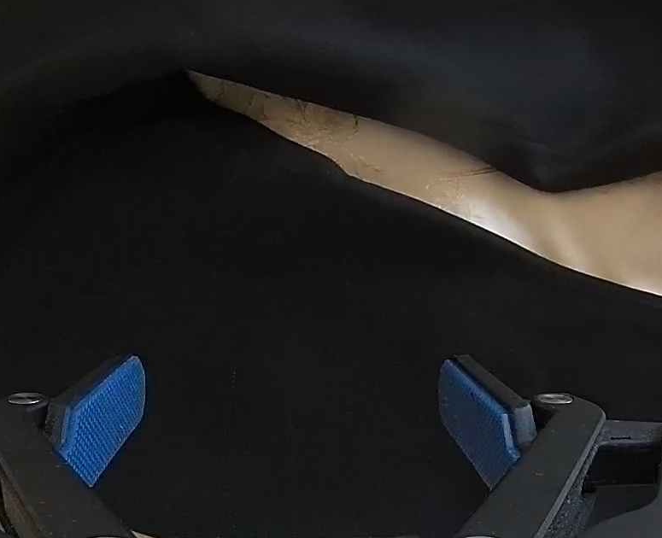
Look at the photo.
The photo places the point at 403,362 at a depth of 251 millimeters.
The photo places the point at 323,418 at a depth of 249 millimeters.
The camera sees the point at 11,214 at a depth of 276 millimeters.
In the real scene, the point at 278,256 and the point at 114,92 are separated by 108 millimeters, point to point.
The point at 566,342 appears at a camera distance of 247 millimeters.
The point at 323,418 lies at a distance from the point at 11,214 of about 173 millimeters.
In camera coordinates, the point at 588,154 has a depth of 263 millimeters.
The depth at the point at 278,256 is 261 millimeters.
